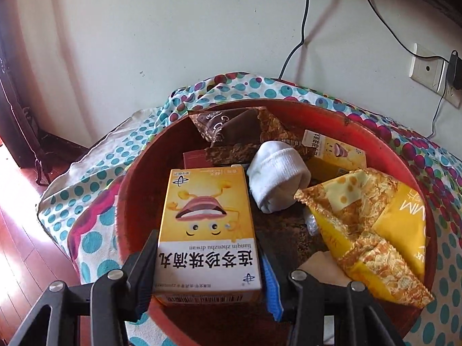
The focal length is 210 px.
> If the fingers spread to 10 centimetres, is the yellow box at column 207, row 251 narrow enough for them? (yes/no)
yes
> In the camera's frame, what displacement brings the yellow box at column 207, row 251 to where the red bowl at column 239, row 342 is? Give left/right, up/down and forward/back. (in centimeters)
right by 2.3, then down by 7.8, then forward by 1.4
